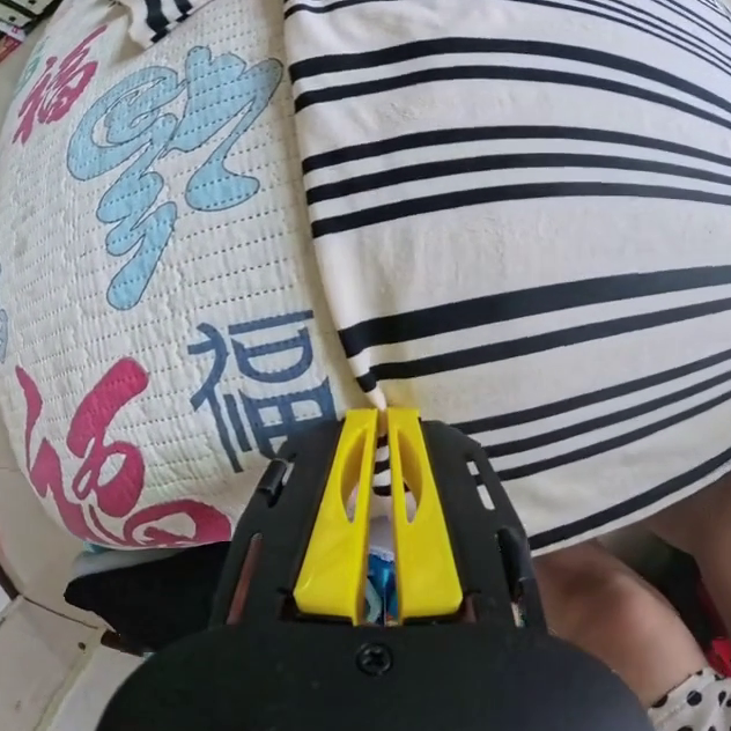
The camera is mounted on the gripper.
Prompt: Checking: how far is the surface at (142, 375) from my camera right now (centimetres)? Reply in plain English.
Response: The camera is separated from the surface at (142, 375) by 19.0 cm.

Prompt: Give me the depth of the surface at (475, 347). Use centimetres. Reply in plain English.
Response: In camera coordinates, the surface at (475, 347) has a depth of 18.2 cm.

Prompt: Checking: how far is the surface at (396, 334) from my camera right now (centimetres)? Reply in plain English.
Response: The distance from the camera to the surface at (396, 334) is 18.6 cm.

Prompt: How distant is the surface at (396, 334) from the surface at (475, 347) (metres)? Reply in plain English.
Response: The distance separating the surface at (475, 347) and the surface at (396, 334) is roughly 0.047 m.

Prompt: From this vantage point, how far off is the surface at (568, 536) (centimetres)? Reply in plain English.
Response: The distance from the camera to the surface at (568, 536) is 20.5 cm.

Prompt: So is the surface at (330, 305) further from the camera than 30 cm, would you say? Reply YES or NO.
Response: NO

